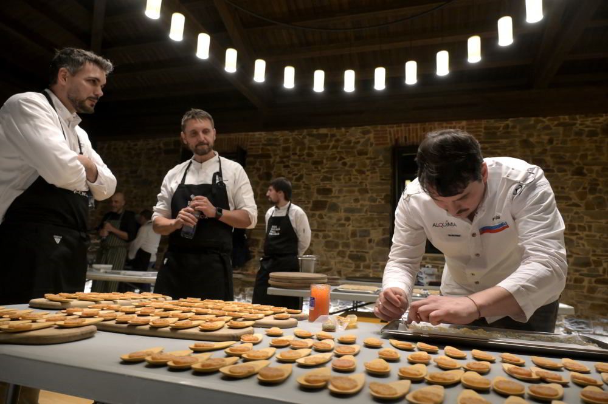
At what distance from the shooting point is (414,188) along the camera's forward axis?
5.06 feet

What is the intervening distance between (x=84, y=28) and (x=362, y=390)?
6.34 metres

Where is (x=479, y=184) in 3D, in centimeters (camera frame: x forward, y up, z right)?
(126, 6, 58)

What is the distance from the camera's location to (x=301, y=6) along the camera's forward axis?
4.71 metres

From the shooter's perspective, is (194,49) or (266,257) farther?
(194,49)

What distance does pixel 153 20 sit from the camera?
16.1ft

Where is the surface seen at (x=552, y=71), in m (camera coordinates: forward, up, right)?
(4.92, 1.69, 3.22)

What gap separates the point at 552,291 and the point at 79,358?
1250 mm

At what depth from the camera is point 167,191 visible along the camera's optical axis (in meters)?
2.27

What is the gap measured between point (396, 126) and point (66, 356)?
593 centimetres

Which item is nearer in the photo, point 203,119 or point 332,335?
point 332,335

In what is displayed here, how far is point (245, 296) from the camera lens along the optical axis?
6.13 metres

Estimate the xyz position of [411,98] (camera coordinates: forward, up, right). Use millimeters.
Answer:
(5973, 1638, 1691)

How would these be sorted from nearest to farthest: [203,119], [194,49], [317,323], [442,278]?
[317,323] → [442,278] → [203,119] → [194,49]

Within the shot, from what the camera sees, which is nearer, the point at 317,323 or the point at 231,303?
the point at 317,323

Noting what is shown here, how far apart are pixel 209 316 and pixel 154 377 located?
480mm

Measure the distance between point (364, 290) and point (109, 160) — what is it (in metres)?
6.88

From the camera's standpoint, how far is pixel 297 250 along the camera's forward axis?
4.38 meters

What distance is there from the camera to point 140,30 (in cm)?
541

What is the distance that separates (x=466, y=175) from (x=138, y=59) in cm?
607

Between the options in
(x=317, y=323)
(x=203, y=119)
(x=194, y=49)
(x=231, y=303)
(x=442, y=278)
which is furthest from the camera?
(x=194, y=49)

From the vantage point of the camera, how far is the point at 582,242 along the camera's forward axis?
5.24 meters

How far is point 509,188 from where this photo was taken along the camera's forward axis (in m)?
1.32
